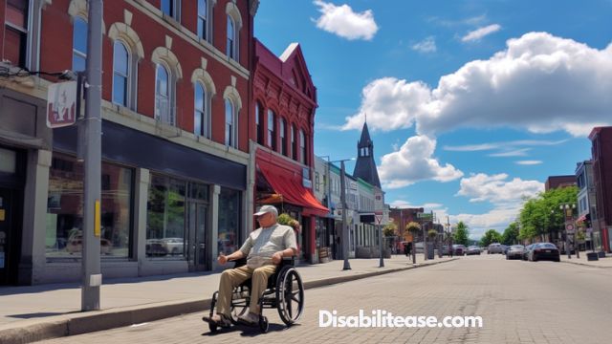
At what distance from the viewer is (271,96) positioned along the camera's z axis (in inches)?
1068

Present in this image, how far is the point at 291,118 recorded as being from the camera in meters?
29.8

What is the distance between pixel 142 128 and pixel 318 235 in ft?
61.2

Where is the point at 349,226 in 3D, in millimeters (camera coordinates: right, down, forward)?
(3688, 4661, 48031)

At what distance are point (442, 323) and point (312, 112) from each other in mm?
26247

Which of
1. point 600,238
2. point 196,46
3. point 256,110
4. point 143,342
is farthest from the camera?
point 600,238

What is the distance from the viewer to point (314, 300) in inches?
447

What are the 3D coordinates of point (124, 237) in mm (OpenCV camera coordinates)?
(-5122, 1851, 16016)

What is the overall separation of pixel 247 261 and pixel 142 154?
32.8 feet

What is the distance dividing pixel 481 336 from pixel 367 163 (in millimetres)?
69290

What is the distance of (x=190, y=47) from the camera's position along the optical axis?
1975cm

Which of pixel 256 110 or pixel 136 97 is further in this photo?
pixel 256 110

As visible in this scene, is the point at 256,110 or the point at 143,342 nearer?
the point at 143,342

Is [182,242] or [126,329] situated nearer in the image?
[126,329]

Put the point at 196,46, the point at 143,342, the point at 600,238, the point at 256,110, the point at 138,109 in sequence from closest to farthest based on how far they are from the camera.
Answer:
1. the point at 143,342
2. the point at 138,109
3. the point at 196,46
4. the point at 256,110
5. the point at 600,238

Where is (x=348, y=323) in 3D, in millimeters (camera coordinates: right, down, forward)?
(587, 2092, 7820)

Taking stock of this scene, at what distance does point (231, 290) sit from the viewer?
6.86 meters

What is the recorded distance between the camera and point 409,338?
6520mm

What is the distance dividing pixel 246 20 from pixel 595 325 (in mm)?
19937

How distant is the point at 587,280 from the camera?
17328mm

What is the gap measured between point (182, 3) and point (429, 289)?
12554mm

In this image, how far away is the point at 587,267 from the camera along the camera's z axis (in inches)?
1125

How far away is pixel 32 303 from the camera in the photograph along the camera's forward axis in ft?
28.7
